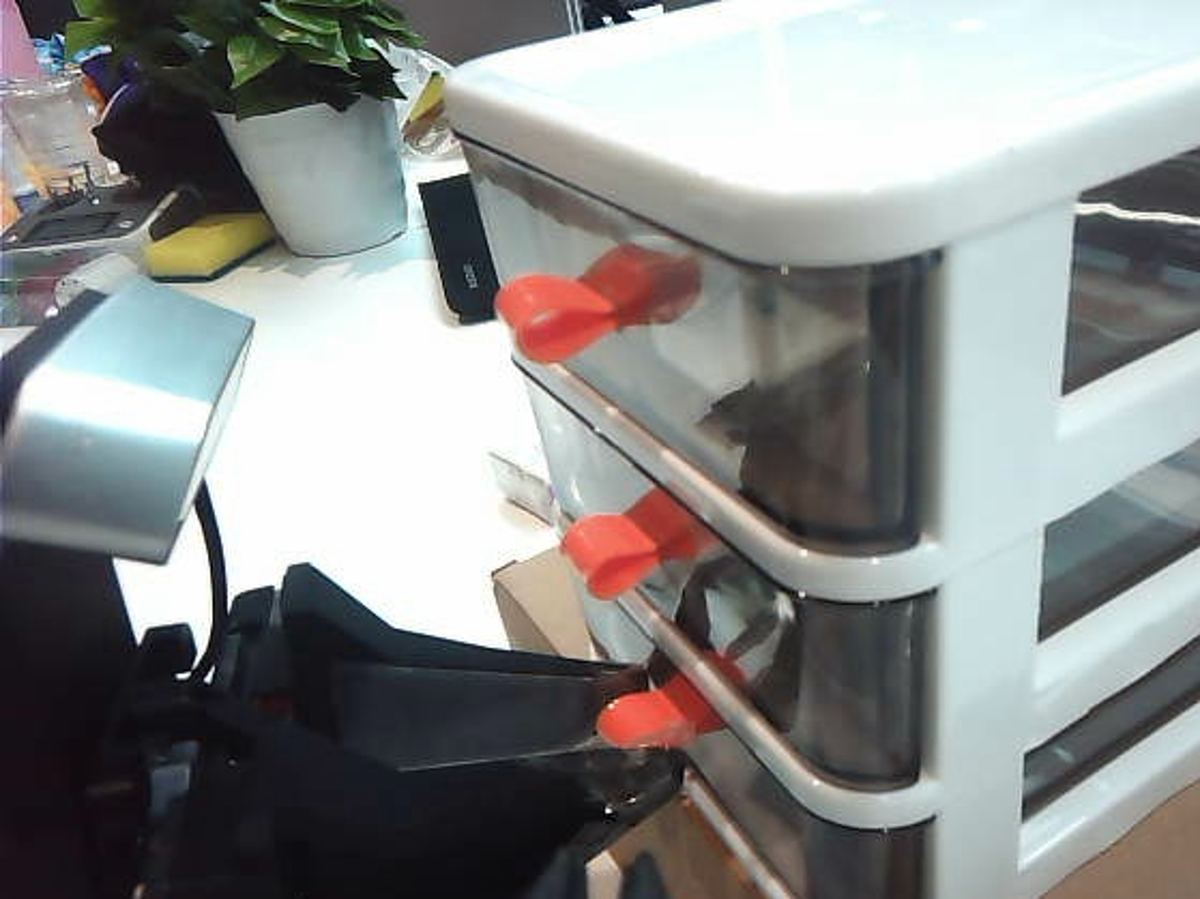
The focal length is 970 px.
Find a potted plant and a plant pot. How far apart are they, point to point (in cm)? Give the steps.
Potted plant: at (293, 76), depth ≈ 82.4 cm
Plant pot: at (323, 166), depth ≈ 88.5 cm
Offset across the image ≈ 5.4 cm
Depth offset = 88.5 - 82.4 = 6.1 cm
Total distance = √(offset across the image² + depth offset²) = √(5.4² + 6.1²) = 8.1 cm
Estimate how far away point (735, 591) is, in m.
0.169
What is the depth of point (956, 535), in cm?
13.4
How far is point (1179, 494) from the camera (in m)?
0.186
